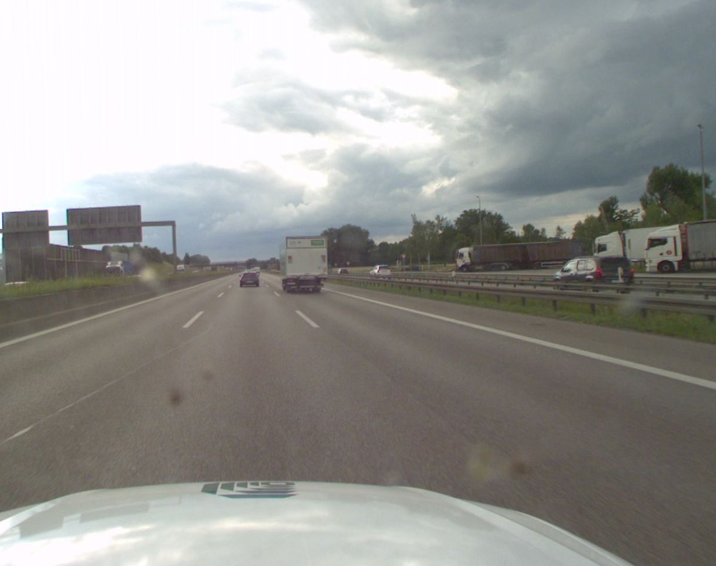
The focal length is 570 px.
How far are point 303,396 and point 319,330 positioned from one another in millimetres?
7137

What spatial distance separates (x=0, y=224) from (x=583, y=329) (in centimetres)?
6478

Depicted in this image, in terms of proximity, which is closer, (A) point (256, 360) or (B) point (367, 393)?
(B) point (367, 393)

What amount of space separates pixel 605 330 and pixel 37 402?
1191 cm

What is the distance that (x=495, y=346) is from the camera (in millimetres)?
11187

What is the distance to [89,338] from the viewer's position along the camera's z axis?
39.6 ft

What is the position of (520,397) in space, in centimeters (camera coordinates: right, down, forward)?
(171, 126, 699)

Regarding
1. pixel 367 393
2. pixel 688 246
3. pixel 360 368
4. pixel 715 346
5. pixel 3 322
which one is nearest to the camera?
pixel 367 393

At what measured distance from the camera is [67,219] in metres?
60.8

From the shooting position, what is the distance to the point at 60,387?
6916 mm

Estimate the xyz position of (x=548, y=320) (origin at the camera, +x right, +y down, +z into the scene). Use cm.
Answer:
(475, 95, 1644)

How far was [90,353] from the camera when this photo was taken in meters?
10.0

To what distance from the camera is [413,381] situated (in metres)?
7.83

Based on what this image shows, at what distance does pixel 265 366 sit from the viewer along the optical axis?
28.5ft

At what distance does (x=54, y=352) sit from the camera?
9.95m

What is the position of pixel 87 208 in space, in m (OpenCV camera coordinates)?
(-31.55, -8.51, 61.15)

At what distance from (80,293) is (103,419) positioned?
15814mm

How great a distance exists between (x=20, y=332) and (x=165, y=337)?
444 centimetres

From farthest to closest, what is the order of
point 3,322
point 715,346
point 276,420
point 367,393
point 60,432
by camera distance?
point 3,322 → point 715,346 → point 367,393 → point 276,420 → point 60,432

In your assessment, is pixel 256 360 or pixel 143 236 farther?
pixel 143 236

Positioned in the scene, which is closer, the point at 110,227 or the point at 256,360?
the point at 256,360

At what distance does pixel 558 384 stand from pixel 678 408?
1.34 metres

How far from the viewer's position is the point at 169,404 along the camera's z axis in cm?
615
